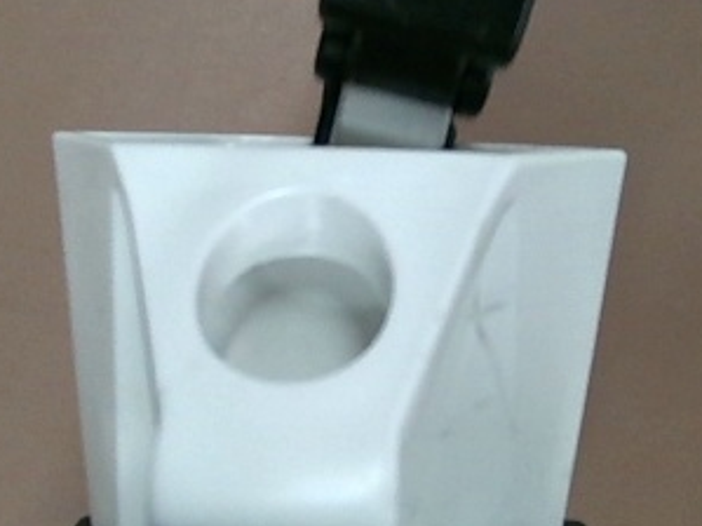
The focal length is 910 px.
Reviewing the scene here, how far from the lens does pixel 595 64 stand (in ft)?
1.944

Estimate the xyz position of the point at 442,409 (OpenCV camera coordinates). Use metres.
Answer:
(0.011, 0.018, 0.112)

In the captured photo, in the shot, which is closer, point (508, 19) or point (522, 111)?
point (508, 19)

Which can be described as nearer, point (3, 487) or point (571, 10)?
point (3, 487)

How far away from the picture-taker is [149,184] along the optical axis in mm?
113

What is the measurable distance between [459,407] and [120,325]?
0.142ft

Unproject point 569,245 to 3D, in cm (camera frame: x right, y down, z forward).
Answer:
(2.9, -0.2, 12.1)

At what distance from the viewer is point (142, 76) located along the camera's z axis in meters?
0.548

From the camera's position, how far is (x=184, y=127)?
1.797ft

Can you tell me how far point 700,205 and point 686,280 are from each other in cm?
5.2

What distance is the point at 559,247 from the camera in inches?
4.72

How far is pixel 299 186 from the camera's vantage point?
0.370 ft

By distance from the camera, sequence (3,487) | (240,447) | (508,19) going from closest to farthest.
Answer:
(240,447)
(508,19)
(3,487)

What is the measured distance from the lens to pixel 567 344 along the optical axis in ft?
0.410

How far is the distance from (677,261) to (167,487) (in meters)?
0.532

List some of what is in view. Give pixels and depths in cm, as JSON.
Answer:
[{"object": "cup", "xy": [334, 452], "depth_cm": 10.4}]

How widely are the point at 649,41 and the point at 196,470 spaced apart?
22.42 inches

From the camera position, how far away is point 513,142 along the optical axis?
1.896 feet
